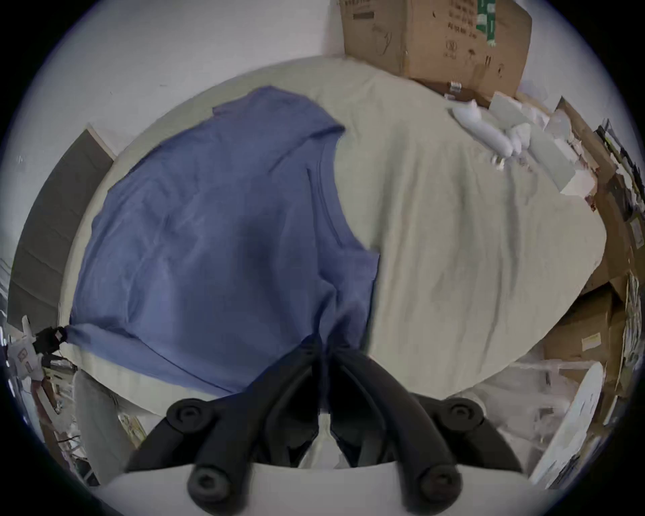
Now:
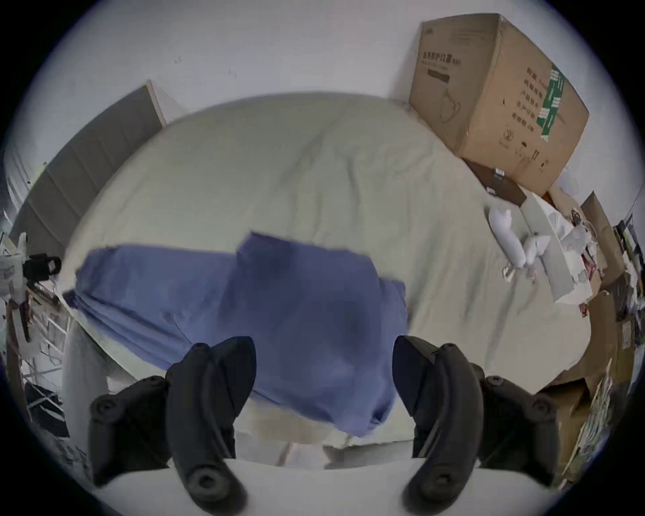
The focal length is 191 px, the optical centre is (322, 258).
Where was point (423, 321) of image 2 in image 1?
[406, 226]
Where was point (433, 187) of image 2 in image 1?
[381, 102]
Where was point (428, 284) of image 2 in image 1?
[399, 183]
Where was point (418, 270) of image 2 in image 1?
[381, 173]
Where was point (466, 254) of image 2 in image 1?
[438, 150]
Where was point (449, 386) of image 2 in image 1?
on the gripper
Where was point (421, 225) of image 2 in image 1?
[373, 133]
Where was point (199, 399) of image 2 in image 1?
on the gripper
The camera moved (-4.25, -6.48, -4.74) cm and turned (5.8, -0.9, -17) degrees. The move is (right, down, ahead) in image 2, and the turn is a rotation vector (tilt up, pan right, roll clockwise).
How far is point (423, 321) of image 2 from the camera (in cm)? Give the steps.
Same point in image 1: (406, 226)
Lens distortion: too large to triangulate
Depth ~ 20.1 cm
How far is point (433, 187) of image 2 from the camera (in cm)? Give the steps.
Same point in image 1: (381, 102)
Lens distortion: too large to triangulate
Depth ~ 32.5 cm
